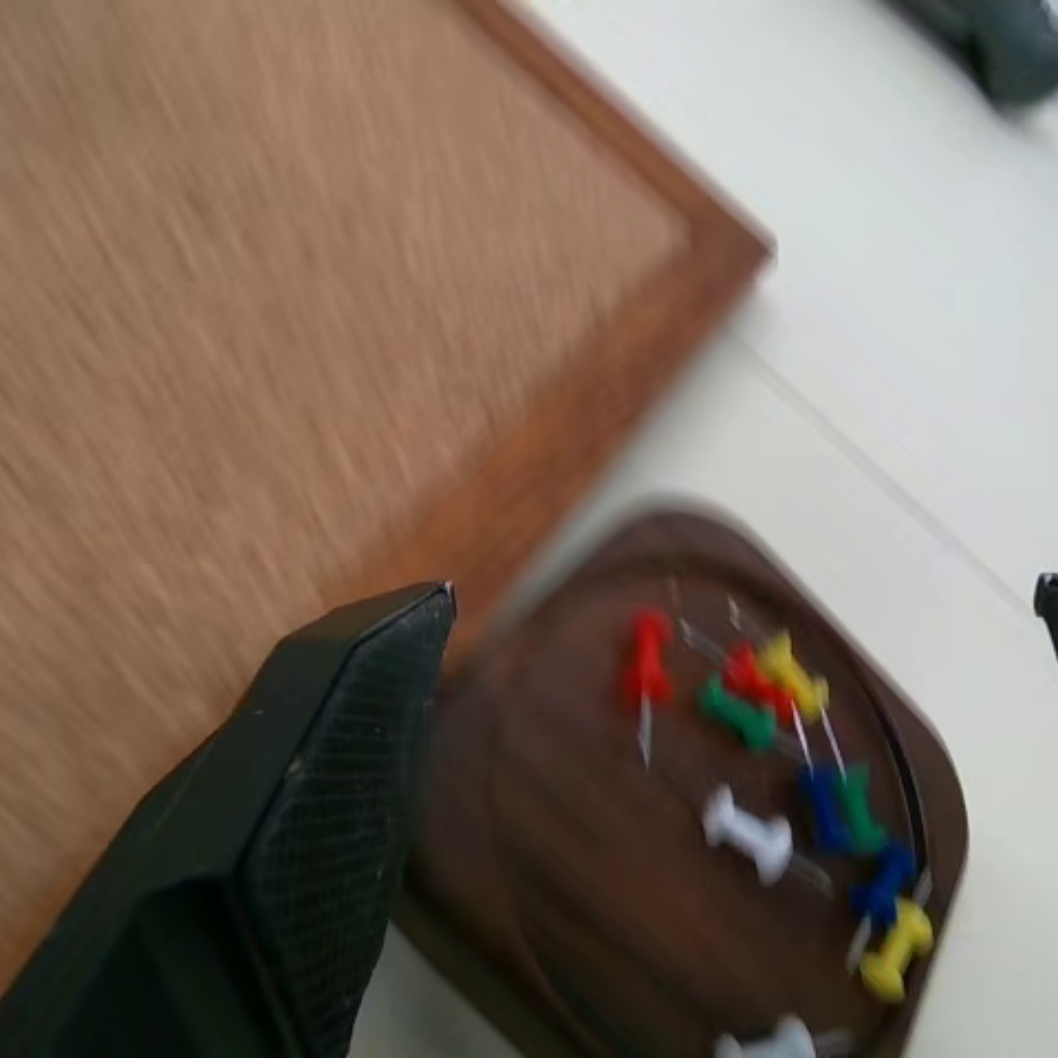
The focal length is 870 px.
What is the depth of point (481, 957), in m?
0.117
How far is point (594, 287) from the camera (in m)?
0.185
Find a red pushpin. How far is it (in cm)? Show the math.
Position in the image: (644, 677)
Opposite edges: (643, 763), (649, 609)
Apparent size = √((649 - 643)² + (763 - 609)²) = 154 px
True size ≈ 2.7 cm
Depth = focal length × true size / apparent size = 870 × 2.7 / 154 = 15.3 cm
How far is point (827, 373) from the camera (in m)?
0.243
